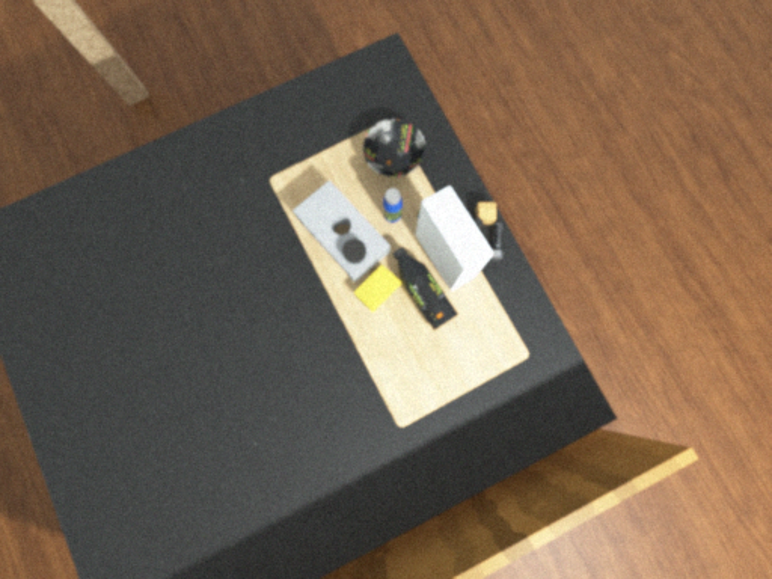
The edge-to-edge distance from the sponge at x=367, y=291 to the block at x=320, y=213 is 0.6 inches.
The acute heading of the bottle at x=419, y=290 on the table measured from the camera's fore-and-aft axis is 32 deg.
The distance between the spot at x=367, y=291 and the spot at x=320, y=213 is 7.6 inches.
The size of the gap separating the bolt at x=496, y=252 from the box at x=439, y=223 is 2.0 inches.
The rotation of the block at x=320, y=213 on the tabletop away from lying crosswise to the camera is 48 deg.
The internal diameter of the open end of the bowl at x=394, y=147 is 5.2 inches.
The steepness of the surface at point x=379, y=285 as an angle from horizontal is 0 deg.
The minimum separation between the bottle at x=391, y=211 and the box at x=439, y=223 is 2.0 inches.
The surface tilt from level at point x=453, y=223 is 0 deg.
